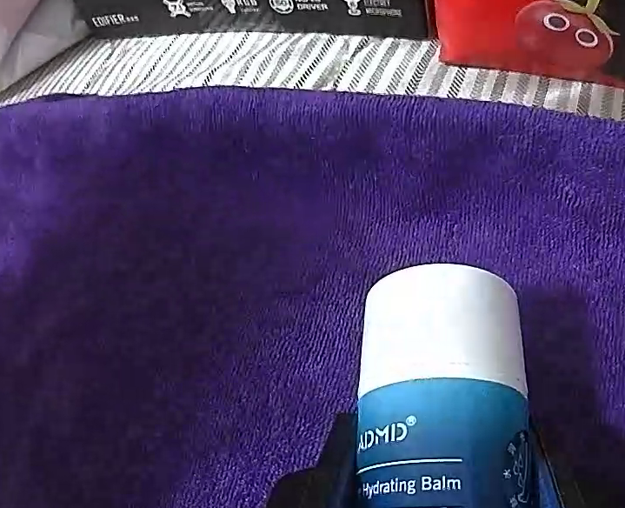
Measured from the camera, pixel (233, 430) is 140 millimeters away.
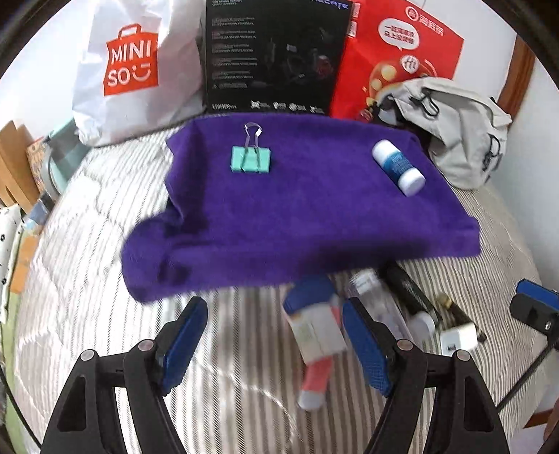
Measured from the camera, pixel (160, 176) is 239 millimeters away.
